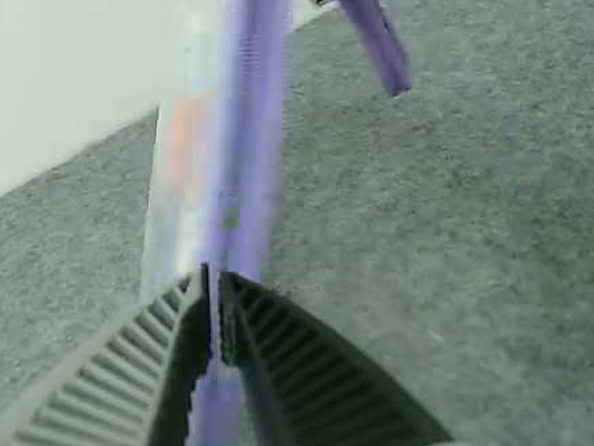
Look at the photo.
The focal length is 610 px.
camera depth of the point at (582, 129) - 16.6 inches
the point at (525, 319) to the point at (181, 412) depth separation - 8.4 inches
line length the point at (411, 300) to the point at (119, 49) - 12.3 inches
